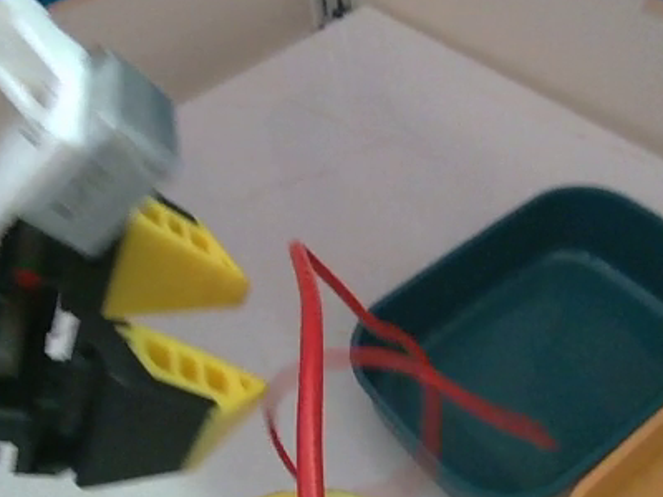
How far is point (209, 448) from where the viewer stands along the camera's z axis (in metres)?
0.21

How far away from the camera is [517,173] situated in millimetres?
599

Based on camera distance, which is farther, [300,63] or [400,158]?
[300,63]

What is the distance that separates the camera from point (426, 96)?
688 millimetres

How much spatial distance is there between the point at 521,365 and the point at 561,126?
27.1cm

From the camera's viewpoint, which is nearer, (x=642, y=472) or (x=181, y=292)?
(x=181, y=292)

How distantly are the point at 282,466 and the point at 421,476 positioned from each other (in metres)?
0.09

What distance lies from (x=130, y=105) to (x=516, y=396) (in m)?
0.36

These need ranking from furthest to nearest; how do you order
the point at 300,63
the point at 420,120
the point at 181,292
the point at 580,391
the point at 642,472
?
the point at 300,63 → the point at 420,120 → the point at 580,391 → the point at 642,472 → the point at 181,292

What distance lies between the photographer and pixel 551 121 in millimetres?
640

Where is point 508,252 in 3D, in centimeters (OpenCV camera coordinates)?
(13.3, 0.4, 49.7)

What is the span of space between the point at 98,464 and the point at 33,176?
0.321 feet

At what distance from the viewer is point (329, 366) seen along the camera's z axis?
487mm

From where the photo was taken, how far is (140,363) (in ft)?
0.64

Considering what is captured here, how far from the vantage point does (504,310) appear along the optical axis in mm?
498

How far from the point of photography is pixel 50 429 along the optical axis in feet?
0.65

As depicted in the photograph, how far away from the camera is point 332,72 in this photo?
0.74 meters

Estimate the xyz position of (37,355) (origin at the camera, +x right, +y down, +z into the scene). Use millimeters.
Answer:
(-93, 34, 199)

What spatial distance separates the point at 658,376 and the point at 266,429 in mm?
274

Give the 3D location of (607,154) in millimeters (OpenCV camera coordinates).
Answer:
(248, -84, 602)

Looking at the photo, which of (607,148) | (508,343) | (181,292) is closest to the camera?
(181,292)

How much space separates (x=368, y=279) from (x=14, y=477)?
0.31 meters

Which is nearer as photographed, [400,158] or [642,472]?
[642,472]
